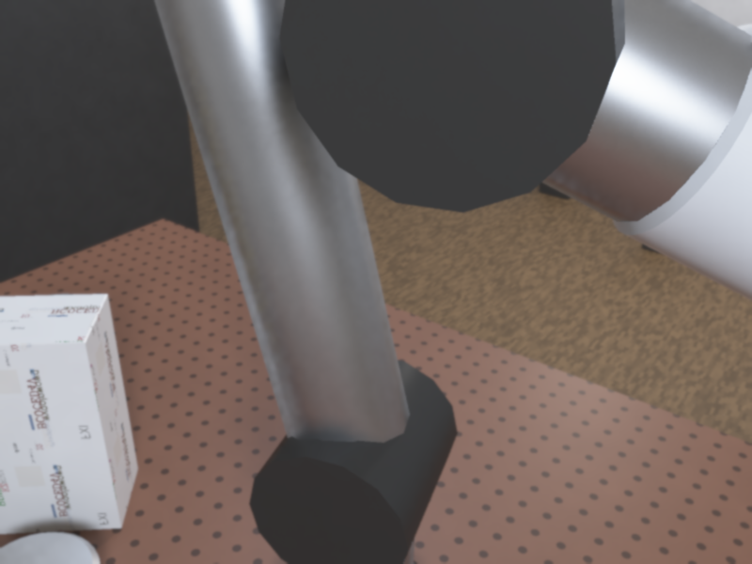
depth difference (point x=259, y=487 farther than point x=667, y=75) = 7.3 inches
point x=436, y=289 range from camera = 87.9 inches
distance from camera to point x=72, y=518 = 22.4 inches
